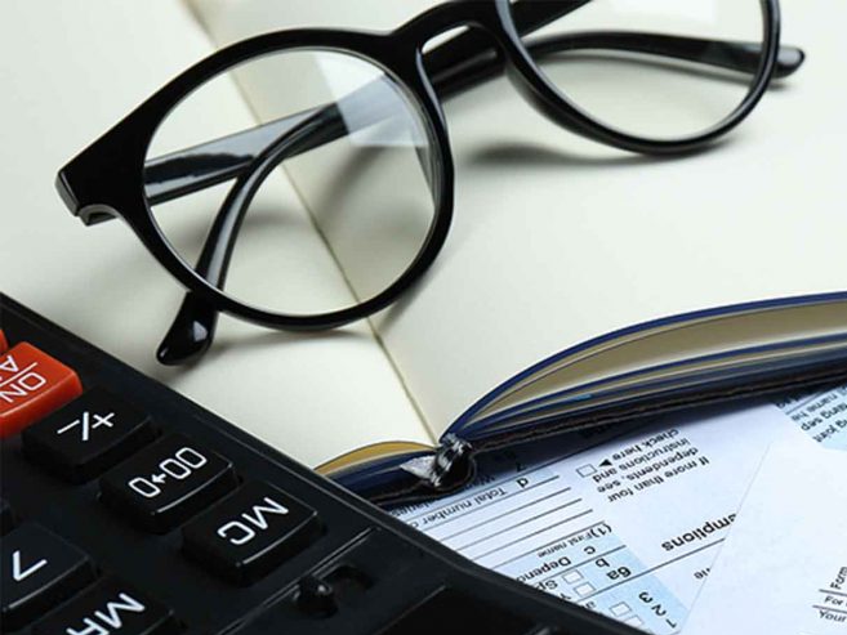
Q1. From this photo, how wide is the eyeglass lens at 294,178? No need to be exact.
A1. roughly 2 in

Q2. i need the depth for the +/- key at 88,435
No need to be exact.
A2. roughly 13 in

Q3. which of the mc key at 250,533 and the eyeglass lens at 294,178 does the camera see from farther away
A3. the eyeglass lens

